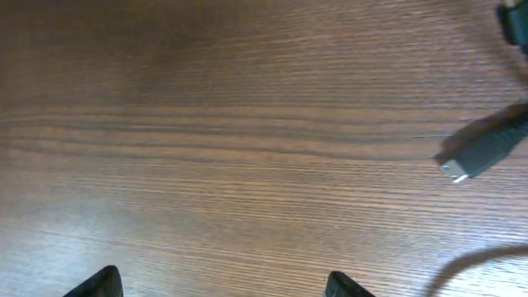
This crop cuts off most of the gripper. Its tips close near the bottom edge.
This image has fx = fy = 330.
What's the straight-line gap from fingertip to the silver-tipped plug located at (470, 159)?

15.1 centimetres.

